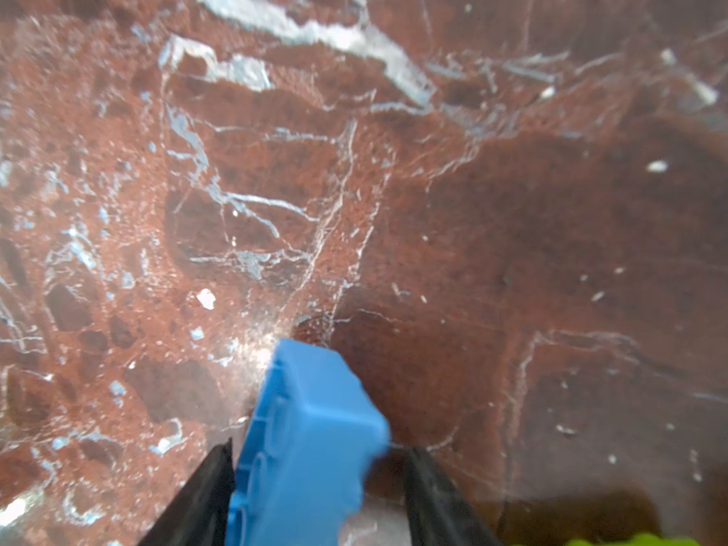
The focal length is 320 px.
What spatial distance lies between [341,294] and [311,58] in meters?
0.064

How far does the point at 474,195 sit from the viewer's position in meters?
0.093

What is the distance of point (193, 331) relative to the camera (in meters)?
0.099

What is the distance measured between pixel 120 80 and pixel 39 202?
0.050 m

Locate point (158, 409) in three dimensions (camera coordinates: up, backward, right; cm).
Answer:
(-4.4, -10.2, -7.1)

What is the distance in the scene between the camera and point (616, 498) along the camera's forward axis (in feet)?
0.324

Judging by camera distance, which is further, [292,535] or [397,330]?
[397,330]

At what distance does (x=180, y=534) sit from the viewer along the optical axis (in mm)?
57

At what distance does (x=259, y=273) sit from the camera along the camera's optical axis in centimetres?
9.7

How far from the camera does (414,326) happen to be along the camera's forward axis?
3.80 inches

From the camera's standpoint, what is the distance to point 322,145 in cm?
9.3

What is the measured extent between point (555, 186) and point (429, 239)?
1.31 inches

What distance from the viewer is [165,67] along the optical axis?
92 millimetres

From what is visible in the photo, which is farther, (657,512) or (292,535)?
(657,512)

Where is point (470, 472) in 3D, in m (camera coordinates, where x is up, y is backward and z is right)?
(-0.054, -0.100, 0.030)

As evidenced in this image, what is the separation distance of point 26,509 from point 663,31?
9.80 inches

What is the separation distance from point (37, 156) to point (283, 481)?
0.128 metres

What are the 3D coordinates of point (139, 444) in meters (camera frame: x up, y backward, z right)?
(-0.058, -0.104, -0.080)

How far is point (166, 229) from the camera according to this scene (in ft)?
0.317

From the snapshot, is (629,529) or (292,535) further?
(629,529)

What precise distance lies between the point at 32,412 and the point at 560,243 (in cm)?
18.6
